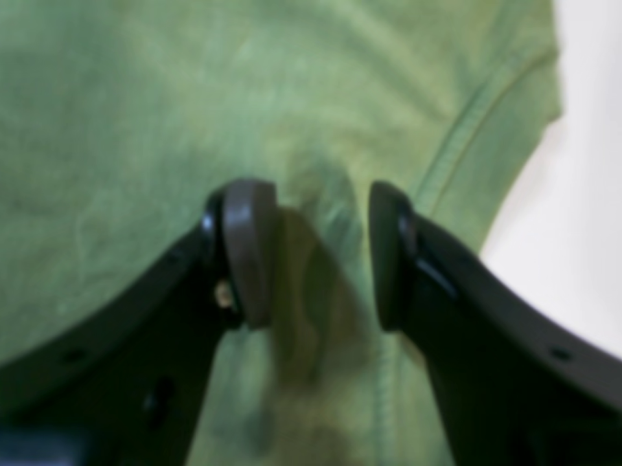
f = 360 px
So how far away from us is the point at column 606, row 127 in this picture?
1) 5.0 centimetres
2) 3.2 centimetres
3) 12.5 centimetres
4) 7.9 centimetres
3)
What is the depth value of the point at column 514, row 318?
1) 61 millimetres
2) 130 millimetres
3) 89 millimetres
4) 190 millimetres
1)
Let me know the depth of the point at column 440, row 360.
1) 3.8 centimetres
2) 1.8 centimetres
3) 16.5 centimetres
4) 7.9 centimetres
4)
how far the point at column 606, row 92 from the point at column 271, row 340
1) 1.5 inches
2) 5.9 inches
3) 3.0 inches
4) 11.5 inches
2)
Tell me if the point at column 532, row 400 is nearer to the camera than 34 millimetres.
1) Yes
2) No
2)
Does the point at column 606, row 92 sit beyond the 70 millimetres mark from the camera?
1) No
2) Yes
2)
